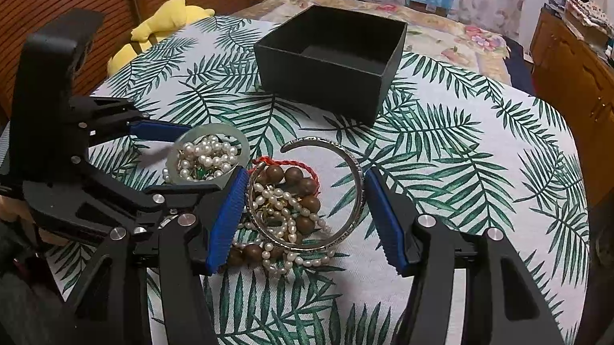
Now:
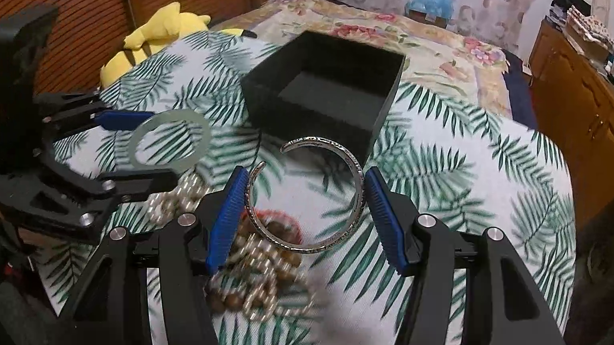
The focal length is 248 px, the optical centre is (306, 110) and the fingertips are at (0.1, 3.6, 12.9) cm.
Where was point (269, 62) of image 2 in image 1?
[279, 31]
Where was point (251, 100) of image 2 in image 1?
[264, 63]
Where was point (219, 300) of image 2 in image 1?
[236, 253]
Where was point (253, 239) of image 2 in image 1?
[271, 188]
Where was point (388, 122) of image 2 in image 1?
[395, 85]
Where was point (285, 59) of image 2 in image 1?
[294, 30]
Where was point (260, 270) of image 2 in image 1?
[278, 220]
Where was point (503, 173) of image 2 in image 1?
[508, 131]
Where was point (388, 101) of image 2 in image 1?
[394, 61]
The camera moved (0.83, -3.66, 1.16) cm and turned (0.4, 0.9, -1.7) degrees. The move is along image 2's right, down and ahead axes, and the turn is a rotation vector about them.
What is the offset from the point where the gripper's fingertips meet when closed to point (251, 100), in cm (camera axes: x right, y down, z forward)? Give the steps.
Match in image 1: (264, 63)
Lens distortion: small
Without the rotation = (264, 63) rotated by (-0.4, -0.9, 1.7) degrees = (261, 63)
Parallax in y = 63 - 100 = -37 px
Pixels from centre = 63 - 110 = -47 px
Depth = (focal length * move down - pixels from centre * move ahead) / parallax = (248 * (-3.66) - (-47) * 1.16) / (-37) = (-907.68 - (-54.52)) / (-37) = -853.16 / (-37) = 23.1 cm
Right of the camera = (x - centre x) * depth / focal length = (251 - 306) * 23.1 / 248 = -5.1 cm
Down from the camera = (y - centre y) * depth / focal length = (100 - 110) * 23.1 / 248 = -0.9 cm
Offset = (right, down, depth) - fingertips = (-5.1, -0.9, 23.1) - (0.1, 3.6, 12.9) = (-5.2, -4.5, 10.2) cm
Is that point where the fingertips would close? no
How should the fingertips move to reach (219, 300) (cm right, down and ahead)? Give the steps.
Match in image 1: (236, 253)
Lens distortion: too large to triangulate
Estimated depth ~ 12.0 cm
Right of the camera ~ -5.8 cm
Down from the camera ~ 12.6 cm
Offset = (right, down, depth) - fingertips = (-5.8, 12.6, 12.0) - (0.1, 3.6, 12.9) = (-5.9, 9.0, -0.9) cm
Is that point where the fingertips would close? no
